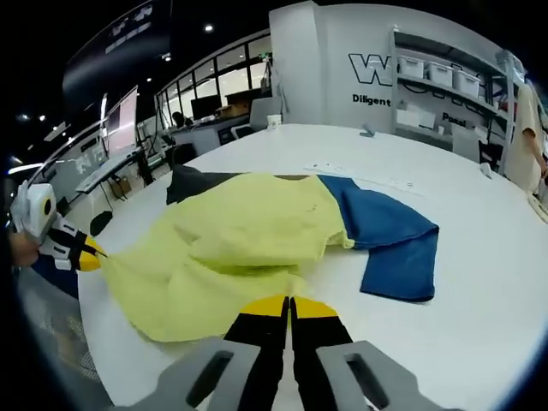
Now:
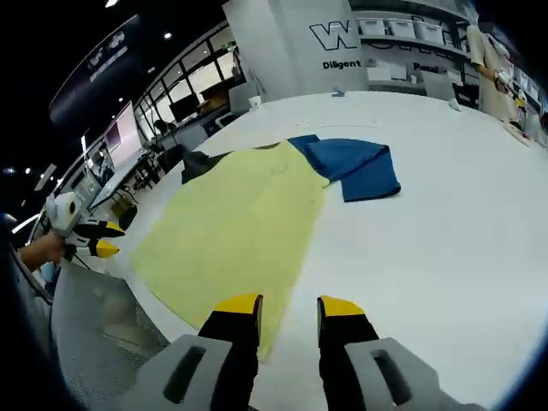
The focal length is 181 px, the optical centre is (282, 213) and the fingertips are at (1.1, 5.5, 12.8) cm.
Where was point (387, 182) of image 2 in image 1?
[423, 280]
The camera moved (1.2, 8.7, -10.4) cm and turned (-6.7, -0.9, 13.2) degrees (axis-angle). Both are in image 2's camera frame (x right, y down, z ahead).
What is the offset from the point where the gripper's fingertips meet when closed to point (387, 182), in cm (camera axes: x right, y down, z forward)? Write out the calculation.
Match in image 1: (423, 280)
Lens distortion: too large to triangulate
Estimated depth ≈ 24.3 cm
Right of the camera ≈ 16.0 cm
Down from the camera ≈ -4.9 cm
Offset = (right, down, depth) - fingertips = (16.0, -4.9, 24.3) - (1.1, 5.5, 12.8) = (14.9, -10.4, 11.5) cm
Between the fingers? no
